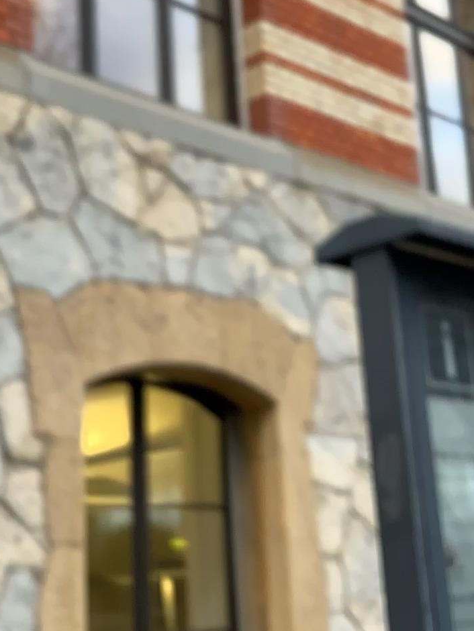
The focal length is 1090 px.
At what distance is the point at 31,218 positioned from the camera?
493 centimetres

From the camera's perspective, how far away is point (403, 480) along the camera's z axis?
1.96 metres

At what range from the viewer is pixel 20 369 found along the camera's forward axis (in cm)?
474

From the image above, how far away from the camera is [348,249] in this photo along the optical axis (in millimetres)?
1981

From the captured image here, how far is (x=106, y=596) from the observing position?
493 cm

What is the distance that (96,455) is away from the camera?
4945 mm

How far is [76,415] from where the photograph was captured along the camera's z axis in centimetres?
488

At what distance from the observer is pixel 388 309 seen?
1996 mm
